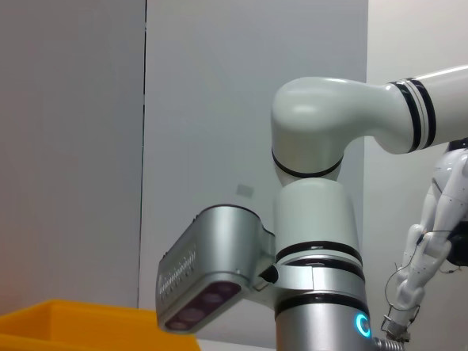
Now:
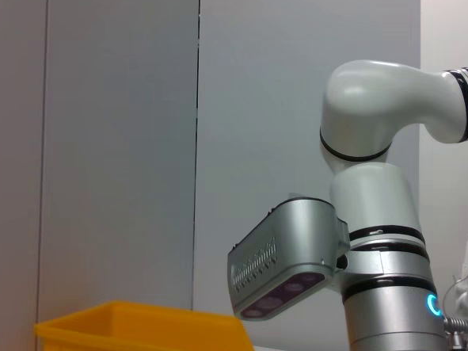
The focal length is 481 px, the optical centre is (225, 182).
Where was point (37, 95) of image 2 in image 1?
out of view
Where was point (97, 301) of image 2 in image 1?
[34, 300]
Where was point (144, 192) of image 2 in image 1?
[87, 185]
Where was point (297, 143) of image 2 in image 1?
[246, 134]
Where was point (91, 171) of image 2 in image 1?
[27, 162]
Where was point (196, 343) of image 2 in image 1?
[140, 342]
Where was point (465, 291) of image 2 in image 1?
[405, 279]
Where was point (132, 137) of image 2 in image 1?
[73, 126]
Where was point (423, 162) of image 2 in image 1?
[368, 153]
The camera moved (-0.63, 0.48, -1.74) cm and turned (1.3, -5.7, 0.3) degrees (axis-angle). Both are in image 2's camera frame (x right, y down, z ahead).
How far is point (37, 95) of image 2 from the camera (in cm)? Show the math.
Match in image 1: out of view, so can't triangulate
Depth ~ 55.0 cm
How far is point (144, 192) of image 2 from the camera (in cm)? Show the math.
Match in image 1: (87, 185)
Lens distortion: small
With the camera's turn undone = (87, 185) rotated by (-1.3, 5.7, -0.3) degrees = (138, 196)
Parallax in x = 138 - 144 = -6 px, too small to triangulate
Depth ~ 76.8 cm
